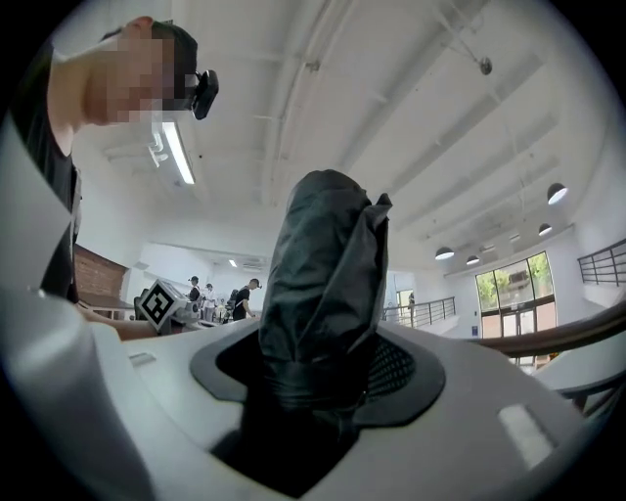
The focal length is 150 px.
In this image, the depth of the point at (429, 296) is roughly 4.6 meters.
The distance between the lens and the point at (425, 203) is 3.5 meters.
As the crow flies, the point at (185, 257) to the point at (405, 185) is 6.6 meters.
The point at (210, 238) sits 2.8 meters from the camera.
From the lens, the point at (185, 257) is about 3.8 meters away.
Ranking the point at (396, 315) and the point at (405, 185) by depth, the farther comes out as the point at (396, 315).
